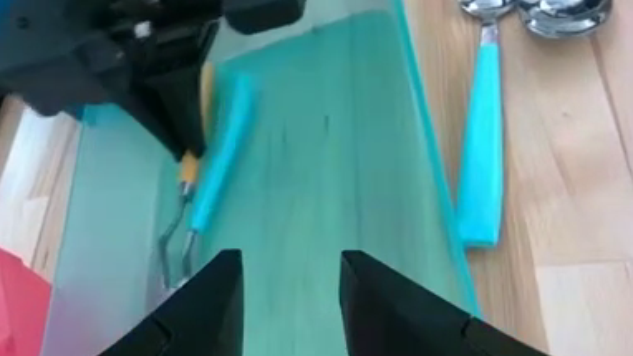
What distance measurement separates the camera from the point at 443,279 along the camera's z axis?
25.4 cm

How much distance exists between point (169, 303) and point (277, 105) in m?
0.268

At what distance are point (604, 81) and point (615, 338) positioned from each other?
0.400 feet

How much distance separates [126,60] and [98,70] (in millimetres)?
13

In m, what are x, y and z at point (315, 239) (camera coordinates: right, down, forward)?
(-0.001, 0.032, 0.285)

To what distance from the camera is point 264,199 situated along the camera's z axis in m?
0.307

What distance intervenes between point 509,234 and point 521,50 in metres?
0.105

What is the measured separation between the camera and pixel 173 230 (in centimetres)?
31.9

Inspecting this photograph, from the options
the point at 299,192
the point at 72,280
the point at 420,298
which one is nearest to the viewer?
the point at 420,298

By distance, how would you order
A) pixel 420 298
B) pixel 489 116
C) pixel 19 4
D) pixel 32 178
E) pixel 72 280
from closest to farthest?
pixel 420 298 → pixel 19 4 → pixel 72 280 → pixel 489 116 → pixel 32 178

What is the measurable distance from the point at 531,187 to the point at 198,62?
167mm

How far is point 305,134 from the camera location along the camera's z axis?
31.9 cm

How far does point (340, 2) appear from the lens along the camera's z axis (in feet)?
1.146

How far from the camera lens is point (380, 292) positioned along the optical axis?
0.282ft

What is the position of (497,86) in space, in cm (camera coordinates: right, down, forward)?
(9.0, -4.6, 28.6)

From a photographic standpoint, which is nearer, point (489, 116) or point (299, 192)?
point (489, 116)

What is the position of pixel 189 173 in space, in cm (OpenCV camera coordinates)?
(-7.9, -0.3, 32.5)

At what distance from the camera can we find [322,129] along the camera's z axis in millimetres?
317

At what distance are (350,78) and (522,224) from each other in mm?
130

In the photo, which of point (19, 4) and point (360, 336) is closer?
point (360, 336)

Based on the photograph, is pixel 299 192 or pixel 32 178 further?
pixel 32 178

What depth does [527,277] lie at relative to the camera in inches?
9.61

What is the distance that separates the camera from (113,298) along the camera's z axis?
0.276m
